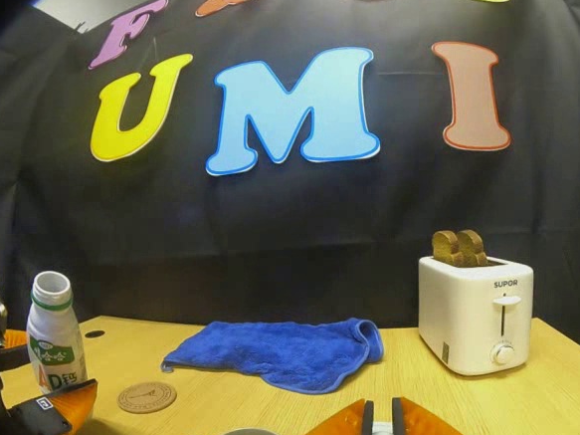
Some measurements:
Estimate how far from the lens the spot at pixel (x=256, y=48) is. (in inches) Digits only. 27.1
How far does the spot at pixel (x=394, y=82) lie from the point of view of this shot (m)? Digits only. 0.605
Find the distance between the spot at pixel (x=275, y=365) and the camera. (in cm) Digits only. 43.0
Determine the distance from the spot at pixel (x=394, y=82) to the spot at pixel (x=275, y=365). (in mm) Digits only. 656
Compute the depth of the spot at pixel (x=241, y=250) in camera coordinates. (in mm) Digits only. 669
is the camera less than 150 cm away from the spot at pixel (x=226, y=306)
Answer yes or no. yes
